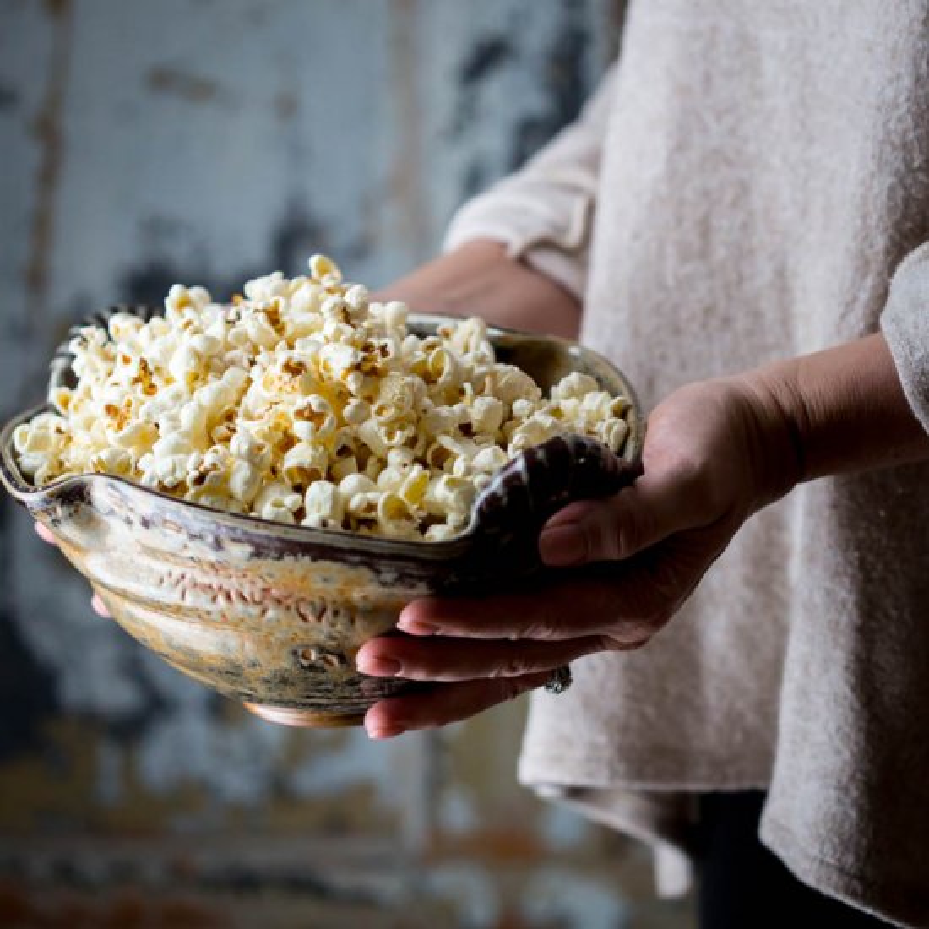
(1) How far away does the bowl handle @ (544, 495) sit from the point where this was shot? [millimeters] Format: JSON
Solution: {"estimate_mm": 620}
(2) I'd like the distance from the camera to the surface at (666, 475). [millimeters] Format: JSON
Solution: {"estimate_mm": 667}
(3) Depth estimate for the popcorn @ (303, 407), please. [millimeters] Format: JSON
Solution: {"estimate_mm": 659}
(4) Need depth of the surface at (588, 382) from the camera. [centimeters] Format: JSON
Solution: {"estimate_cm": 74.0}
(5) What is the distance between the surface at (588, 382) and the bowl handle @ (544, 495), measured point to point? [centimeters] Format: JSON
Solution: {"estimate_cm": 12.9}
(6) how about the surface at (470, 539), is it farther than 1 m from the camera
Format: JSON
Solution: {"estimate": false}
